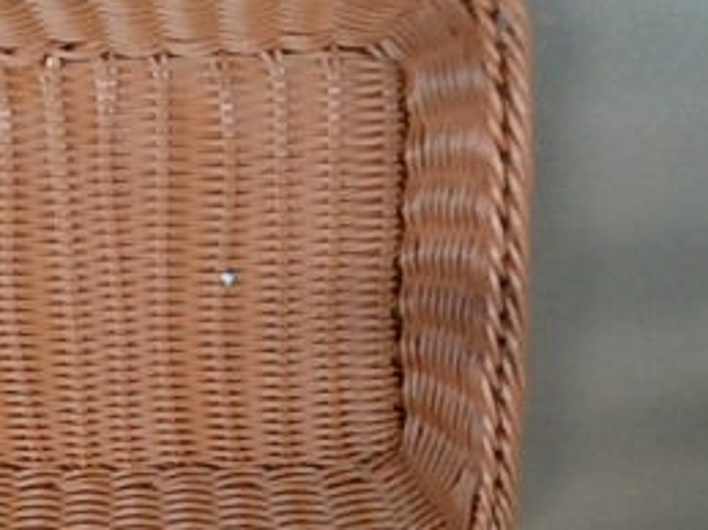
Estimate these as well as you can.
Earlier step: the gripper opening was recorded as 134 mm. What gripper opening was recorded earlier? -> 134 mm
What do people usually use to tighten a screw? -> A screwdriver
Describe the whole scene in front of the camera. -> A woven basket with raised sides and a braided rim fills most of the view, seen from above and cut off at the left. It looks empty apart from a tiny pale speck on its base. To the right is a plain, blurry surface.
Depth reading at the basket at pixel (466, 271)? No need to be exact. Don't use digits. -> Forty centimetres.
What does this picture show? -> It shows a close view from above of part of a woven basket next to a plain, blurry surface.
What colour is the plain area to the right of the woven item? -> Grey, slightly greenish
